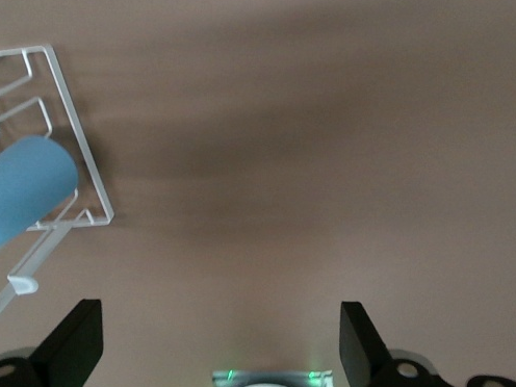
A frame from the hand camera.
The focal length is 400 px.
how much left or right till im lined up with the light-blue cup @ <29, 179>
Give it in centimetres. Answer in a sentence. Measured left/right from the fingertips, the light-blue cup @ <29, 179> sits 19.9 centimetres left.
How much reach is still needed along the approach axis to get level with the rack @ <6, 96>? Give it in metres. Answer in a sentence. Measured along the approach axis, the fingertips are short of the rack @ <6, 96> by 0.303 metres.
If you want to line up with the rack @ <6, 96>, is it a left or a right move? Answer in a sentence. To bring the tool in line with the rack @ <6, 96>, nudge it left.
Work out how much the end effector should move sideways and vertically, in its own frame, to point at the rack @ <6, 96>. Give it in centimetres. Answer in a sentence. The alignment correction needed for the rack @ <6, 96> in gripper coordinates is 26.7 centimetres left and 10.4 centimetres up.
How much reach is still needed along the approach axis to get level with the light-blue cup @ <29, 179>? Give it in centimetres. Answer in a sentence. Along the gripper's pointing direction, the light-blue cup @ <29, 179> lies ahead of the fingertips by 22.0 centimetres.
